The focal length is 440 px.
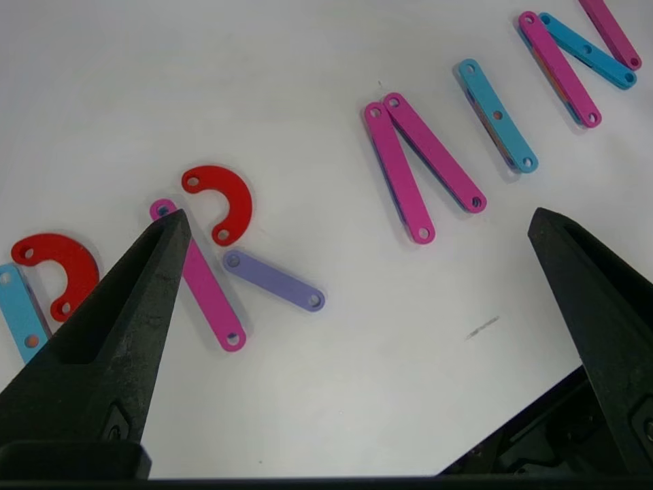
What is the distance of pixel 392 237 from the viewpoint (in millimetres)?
372

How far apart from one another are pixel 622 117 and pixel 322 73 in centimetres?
29.6

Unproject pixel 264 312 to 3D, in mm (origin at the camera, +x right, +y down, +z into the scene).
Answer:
(-49, 53, 349)

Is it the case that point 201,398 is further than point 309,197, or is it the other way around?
point 309,197

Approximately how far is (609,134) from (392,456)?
358mm

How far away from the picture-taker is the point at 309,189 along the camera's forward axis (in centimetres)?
37.0

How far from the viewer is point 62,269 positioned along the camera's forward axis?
0.33m

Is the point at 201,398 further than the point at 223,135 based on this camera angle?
No

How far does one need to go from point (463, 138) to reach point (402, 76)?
0.261 ft

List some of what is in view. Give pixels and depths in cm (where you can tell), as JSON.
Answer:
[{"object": "purple strip", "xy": [274, 280], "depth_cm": 34.9}, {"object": "pink strip", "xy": [197, 275], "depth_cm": 33.5}, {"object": "red half-ring", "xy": [239, 199]}]

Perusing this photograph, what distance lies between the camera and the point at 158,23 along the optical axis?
37.9cm

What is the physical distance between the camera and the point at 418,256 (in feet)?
1.22

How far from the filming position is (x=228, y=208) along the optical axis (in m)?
0.36

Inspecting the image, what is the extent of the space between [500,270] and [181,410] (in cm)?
28.3

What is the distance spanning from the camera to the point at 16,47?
361 mm

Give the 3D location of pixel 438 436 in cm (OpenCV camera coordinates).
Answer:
(9.0, 15.3, 35.0)

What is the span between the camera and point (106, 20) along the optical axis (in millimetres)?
374

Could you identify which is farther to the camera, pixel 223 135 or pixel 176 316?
pixel 223 135
